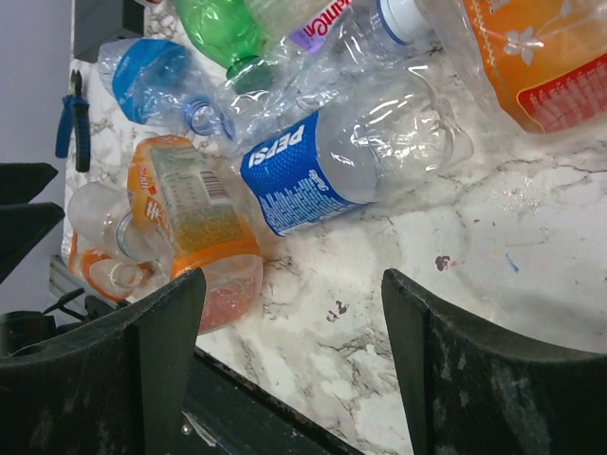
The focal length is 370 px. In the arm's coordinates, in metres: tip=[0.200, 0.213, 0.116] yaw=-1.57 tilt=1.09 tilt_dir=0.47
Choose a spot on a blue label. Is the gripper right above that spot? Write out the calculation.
Blue label: at (281, 171)
Going straight down, the gripper lands at: (409, 266)
Offset right in the picture: about -0.056 m
Offset up in the picture: about 0.060 m
Picture right, in the arm's axes = (cos(yaw), sin(yaw)) = (cos(-1.57), sin(-1.57)) = (0.001, -1.000)
Picture up, in the arm's axes = (-sin(yaw), cos(yaw)) = (1.000, 0.001)
Move = offset right * picture right + offset up * picture up = -0.056 * (0.001, -1.000) + 0.060 * (1.000, 0.001) = (0.060, 0.056) m
Goal = tip + move = (0.200, 0.213) + (0.060, 0.056) = (0.260, 0.269) m
Distance to move = sqrt(0.060^2 + 0.056^2) = 0.082 m
Lined up (within 0.02 m)? 0.082 >= 0.02, so no
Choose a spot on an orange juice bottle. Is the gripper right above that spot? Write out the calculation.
Orange juice bottle: at (175, 193)
Going straight down, the gripper lands at: (409, 266)
Offset right in the picture: about -0.133 m
Offset up in the picture: about 0.052 m
Picture right, in the arm's axes = (cos(yaw), sin(yaw)) = (cos(-1.57), sin(-1.57)) = (0.001, -1.000)
Picture up, in the arm's axes = (-sin(yaw), cos(yaw)) = (1.000, 0.001)
Move = offset right * picture right + offset up * picture up = -0.133 * (0.001, -1.000) + 0.052 * (1.000, 0.001) = (0.052, 0.133) m
Goal = tip + move = (0.200, 0.213) + (0.052, 0.133) = (0.252, 0.346) m
Distance to move = sqrt(0.052^2 + 0.133^2) = 0.143 m
Lined up (within 0.02 m)? 0.143 >= 0.02, so no
